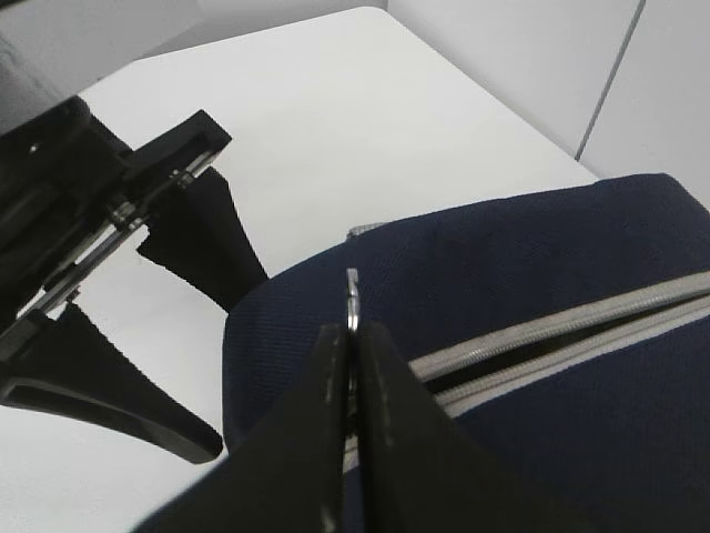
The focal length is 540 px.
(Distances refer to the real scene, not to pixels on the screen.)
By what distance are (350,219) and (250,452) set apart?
0.45 meters

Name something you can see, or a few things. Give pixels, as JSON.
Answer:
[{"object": "zipper", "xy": [554, 332]}]

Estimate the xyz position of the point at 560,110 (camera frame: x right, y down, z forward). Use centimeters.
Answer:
(21.4, -14.3, 57.8)

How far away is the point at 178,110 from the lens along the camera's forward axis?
2.063 ft

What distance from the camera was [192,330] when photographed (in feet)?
1.42

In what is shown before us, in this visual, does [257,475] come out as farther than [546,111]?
No

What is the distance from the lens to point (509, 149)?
0.59m

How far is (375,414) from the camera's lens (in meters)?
0.08

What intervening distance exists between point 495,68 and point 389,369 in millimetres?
621

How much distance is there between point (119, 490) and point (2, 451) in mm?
88

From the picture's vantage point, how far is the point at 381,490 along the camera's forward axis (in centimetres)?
6.3

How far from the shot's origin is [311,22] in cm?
77.6

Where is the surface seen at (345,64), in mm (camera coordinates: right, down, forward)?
(-16, -234, 703)

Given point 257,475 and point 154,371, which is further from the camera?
point 154,371

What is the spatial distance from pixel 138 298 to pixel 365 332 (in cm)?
39.0

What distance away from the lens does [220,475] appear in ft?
0.22

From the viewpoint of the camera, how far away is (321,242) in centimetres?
49.6

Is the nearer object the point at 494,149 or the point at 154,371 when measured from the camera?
the point at 154,371
